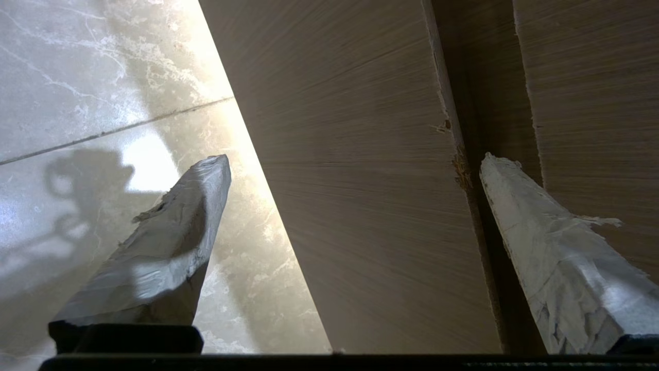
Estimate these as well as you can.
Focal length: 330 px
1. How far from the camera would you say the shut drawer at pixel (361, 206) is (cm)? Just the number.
21.8
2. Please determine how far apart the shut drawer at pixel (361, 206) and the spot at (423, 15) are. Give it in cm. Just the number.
12.3
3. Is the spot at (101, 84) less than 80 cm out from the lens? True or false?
true
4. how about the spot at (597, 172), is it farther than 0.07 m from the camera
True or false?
true
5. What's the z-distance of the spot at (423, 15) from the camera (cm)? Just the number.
12.5
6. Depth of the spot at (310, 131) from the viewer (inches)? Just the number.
9.2
